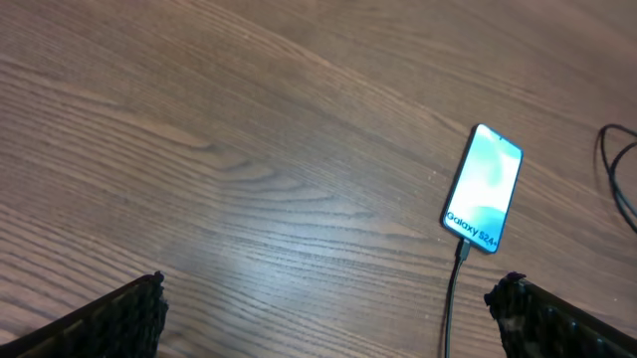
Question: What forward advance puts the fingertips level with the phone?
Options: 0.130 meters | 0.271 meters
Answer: 0.271 meters

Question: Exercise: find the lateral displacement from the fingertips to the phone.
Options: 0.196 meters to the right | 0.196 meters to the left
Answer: 0.196 meters to the right

